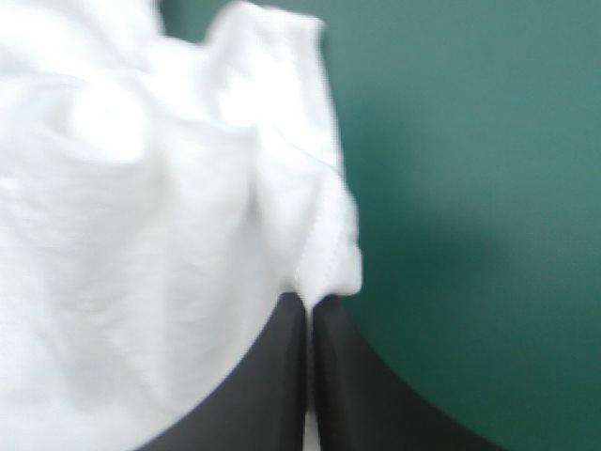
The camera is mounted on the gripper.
Quick one: the point at x=48, y=412 or the point at x=313, y=345, which is farther out from the camera? -> The point at x=48, y=412
Please report the distance between the lens and the T-shirt at pixel x=169, y=235. Answer in cm. Round it. -> Roughly 16 cm
What's the spatial distance between the point at x=92, y=128 and the T-shirt at pixel x=169, y=235 in cm? Round it. -> Roughly 4 cm
Check whether the distance from the camera to the point at x=92, y=128 exceeds 35 cm. Return a boolean. -> False
Depth estimate for the point at x=476, y=299, please. Answer in cm. Round it. -> Roughly 16 cm
Of the two, the point at x=401, y=419 and the point at x=597, y=231, which one is farther back? -> The point at x=597, y=231
Looking at this photo, what's the depth of the point at x=150, y=183 in cm? Round it. -> Roughly 16 cm
